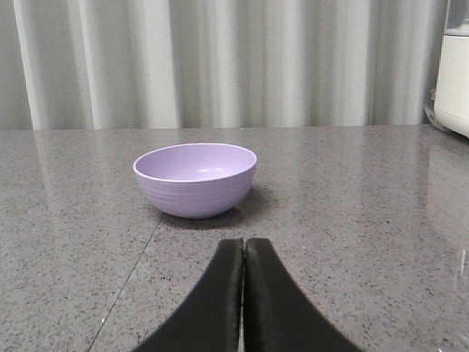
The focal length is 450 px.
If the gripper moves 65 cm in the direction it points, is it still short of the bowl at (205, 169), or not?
No.

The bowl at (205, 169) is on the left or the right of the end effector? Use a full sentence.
Relative to my fingers, the bowl at (205, 169) is on my left.

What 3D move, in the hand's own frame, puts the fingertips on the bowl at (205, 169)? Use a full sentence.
The hand-frame displacement from the fingertips to the bowl at (205, 169) is 4.5 cm left, 13.5 cm down and 40.1 cm forward.

